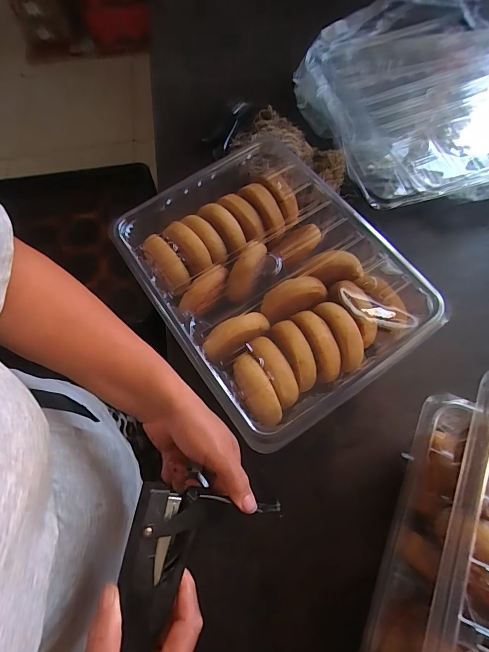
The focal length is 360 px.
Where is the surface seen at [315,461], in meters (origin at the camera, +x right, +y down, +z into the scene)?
(0.100, 0.192, 0.507)

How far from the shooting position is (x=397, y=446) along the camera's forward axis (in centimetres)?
50.7

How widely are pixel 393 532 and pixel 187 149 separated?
72.7 cm

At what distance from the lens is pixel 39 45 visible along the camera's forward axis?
2.12 meters

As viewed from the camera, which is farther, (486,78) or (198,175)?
(486,78)

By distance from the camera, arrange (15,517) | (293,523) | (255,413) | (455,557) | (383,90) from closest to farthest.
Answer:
(15,517)
(455,557)
(255,413)
(293,523)
(383,90)

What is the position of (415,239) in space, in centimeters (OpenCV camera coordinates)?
(33.7, -17.1, 70.4)

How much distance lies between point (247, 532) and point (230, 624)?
9.8cm

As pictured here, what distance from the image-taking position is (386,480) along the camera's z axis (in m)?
0.49

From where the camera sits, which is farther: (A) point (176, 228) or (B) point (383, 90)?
(B) point (383, 90)

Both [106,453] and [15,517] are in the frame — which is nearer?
[15,517]

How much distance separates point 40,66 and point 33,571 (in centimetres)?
284.0

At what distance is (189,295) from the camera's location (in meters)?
0.50

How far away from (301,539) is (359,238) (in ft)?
1.35

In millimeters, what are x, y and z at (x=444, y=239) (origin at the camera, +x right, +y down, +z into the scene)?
(376, -164, 674)

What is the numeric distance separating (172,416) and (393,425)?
0.35m

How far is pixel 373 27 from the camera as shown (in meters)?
0.78

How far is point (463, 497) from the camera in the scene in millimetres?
275

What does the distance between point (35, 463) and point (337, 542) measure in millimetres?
399

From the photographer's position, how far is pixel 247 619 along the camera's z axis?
0.43 m

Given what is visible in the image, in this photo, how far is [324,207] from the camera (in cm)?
52.4

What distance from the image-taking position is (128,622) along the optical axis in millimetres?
268

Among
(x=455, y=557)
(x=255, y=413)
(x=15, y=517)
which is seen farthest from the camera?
(x=255, y=413)
